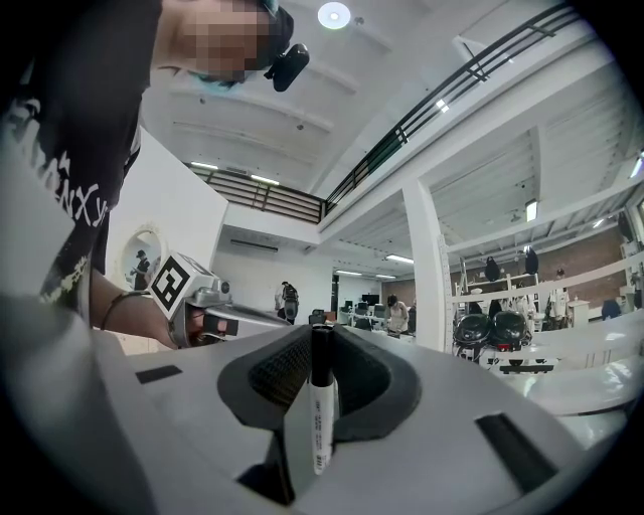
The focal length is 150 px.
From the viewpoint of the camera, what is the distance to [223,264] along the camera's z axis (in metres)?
3.648

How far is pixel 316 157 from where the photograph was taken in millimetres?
5239

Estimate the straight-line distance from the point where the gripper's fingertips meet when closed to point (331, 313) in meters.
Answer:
4.717

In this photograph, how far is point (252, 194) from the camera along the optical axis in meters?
3.291

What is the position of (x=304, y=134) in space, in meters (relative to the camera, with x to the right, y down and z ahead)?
(-0.604, -4.015, 4.264)

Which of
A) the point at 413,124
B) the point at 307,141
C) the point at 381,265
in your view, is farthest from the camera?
the point at 381,265

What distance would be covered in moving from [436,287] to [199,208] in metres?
2.307

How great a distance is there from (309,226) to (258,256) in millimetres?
1735

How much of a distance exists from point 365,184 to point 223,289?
228.1cm

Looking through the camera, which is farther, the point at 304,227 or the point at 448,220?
the point at 304,227

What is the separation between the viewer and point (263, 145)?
4.676 m

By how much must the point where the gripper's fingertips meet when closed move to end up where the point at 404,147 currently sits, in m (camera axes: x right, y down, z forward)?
(0.945, -1.300, 1.315)

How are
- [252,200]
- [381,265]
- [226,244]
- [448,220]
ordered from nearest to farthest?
[448,220]
[252,200]
[226,244]
[381,265]

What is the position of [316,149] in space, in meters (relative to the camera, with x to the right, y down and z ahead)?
(-0.222, -3.819, 4.852)

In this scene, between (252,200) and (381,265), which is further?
(381,265)

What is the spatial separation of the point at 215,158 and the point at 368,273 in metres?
8.035

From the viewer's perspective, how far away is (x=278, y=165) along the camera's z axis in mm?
5623

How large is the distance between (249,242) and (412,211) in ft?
11.796

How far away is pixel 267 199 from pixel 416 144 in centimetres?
316.1

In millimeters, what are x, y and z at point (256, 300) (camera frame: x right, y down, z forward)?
(-1780, 1206, 3810)

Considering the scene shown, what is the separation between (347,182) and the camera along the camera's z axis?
319.6cm

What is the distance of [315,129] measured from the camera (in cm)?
406.3

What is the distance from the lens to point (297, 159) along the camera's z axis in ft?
17.430

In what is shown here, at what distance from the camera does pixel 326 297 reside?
15.597 ft

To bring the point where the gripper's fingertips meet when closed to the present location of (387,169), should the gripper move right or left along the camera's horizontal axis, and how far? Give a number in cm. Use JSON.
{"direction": "right", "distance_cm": 81.4}

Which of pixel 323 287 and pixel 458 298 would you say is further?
pixel 323 287

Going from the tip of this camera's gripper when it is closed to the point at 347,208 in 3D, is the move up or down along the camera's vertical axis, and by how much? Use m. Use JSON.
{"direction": "up", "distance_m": 0.866}
